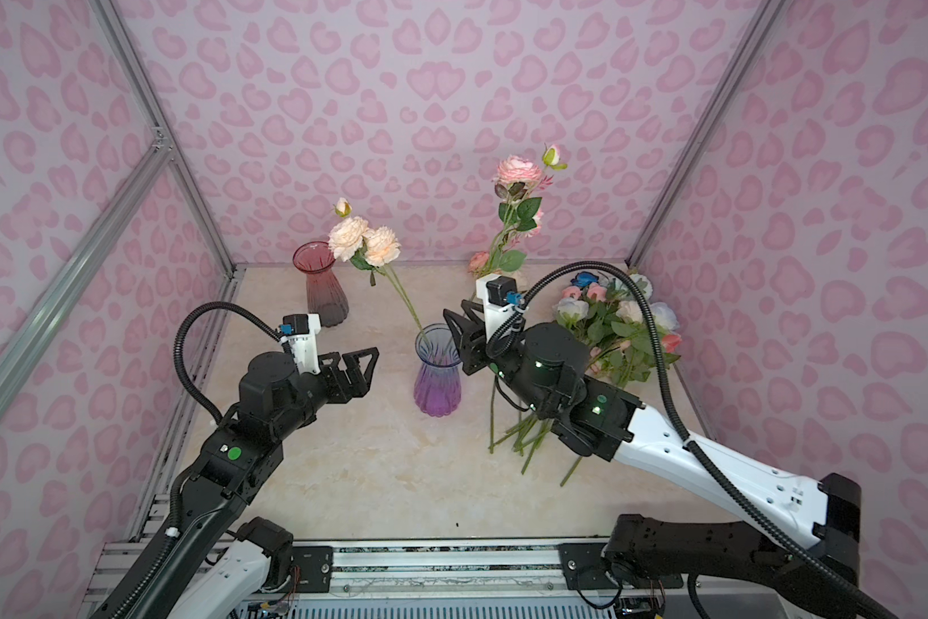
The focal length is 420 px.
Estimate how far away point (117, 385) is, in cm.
82.9
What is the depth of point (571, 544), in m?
0.77
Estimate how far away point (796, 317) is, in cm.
76.4
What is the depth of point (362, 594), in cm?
72.4
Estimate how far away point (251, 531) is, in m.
0.66
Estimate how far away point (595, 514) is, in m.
0.81
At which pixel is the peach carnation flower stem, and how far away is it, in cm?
(370, 250), 70.5 cm
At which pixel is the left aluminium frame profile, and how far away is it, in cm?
(165, 154), 90.7 cm
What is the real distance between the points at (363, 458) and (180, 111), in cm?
84.2
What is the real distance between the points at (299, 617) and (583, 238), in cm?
109.7
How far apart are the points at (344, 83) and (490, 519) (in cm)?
92.2
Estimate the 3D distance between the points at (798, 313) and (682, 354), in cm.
31.0
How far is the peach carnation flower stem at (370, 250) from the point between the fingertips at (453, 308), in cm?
16.9
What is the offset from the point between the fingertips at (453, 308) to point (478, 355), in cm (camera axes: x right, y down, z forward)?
2.6, 6.4, -8.1
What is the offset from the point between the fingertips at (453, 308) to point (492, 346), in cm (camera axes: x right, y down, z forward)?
3.6, 4.7, -12.6
